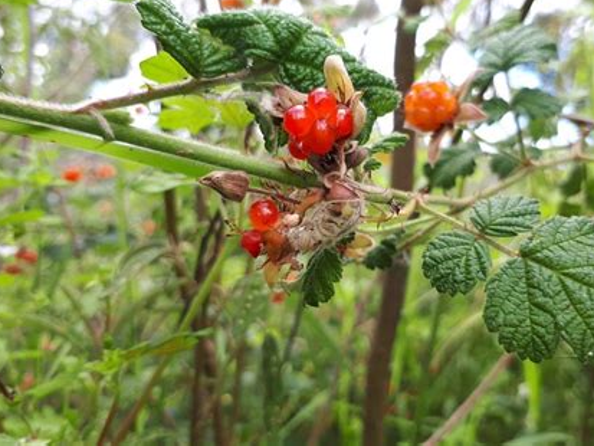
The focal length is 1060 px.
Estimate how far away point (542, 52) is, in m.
0.302
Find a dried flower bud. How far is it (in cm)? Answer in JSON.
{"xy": [227, 184], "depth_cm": 21.2}
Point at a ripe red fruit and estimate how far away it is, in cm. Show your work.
Pixel: (430, 105)
Endpoints: (406, 114), (456, 98)
Apparent span = √((456 − 406)² + (114 − 98)²) = 52 px
Actual span ≈ 1.4 cm
Depth = focal length × actual span ÷ apparent span = 1060 × 1.4 ÷ 52 = 28.5 cm
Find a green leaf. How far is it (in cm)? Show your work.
Pixel: (297, 52)
Endpoints: (204, 16), (399, 98)
Apparent span = √((399 − 204)² + (98 − 16)²) = 212 px
Actual span ≈ 4.4 cm
Depth = focal length × actual span ÷ apparent span = 1060 × 4.4 ÷ 212 = 22.0 cm
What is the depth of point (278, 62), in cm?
22.3
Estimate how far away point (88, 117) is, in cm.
21.4
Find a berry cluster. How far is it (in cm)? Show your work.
Pixel: (317, 124)
Endpoints: (289, 147), (343, 104)
Apparent span = √((343 − 289)² + (147 − 104)²) = 69 px
Actual span ≈ 1.3 cm
Depth = focal length × actual span ÷ apparent span = 1060 × 1.3 ÷ 69 = 20.0 cm
